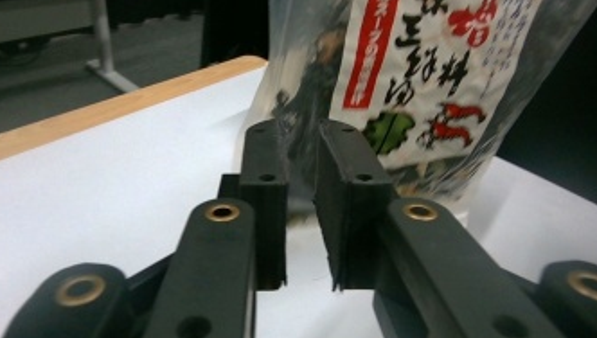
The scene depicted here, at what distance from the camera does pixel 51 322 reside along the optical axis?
0.049 meters

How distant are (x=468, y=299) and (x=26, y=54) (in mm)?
2350

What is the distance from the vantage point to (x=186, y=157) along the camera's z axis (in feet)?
1.392

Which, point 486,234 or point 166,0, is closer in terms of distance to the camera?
point 486,234

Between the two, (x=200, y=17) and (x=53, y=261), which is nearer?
(x=53, y=261)

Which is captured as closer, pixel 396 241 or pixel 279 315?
pixel 396 241

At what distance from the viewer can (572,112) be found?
54.4 cm

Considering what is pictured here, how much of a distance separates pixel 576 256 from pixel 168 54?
2.080m

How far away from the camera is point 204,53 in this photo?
62.92 inches

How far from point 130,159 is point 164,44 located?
2.016 metres

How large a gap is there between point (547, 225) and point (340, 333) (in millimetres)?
289

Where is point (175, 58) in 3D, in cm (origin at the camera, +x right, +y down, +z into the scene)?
(-66.6, -59.6, 206.8)

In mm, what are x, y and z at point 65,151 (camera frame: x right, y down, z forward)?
(-245, -18, 395)

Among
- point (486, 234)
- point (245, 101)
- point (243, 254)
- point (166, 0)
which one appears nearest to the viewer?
point (243, 254)

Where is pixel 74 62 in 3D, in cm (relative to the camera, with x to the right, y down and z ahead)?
(-113.0, -54.0, 189.7)

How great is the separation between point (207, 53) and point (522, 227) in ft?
4.601

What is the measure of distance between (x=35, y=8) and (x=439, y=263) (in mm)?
1885

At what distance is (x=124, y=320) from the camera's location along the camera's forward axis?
56 mm

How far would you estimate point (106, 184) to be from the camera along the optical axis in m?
0.370

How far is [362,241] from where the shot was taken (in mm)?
86

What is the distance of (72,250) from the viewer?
0.305 meters

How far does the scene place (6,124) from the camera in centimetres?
142.5

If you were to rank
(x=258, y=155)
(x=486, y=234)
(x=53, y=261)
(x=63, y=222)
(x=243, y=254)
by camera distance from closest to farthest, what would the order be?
(x=243, y=254), (x=258, y=155), (x=53, y=261), (x=63, y=222), (x=486, y=234)
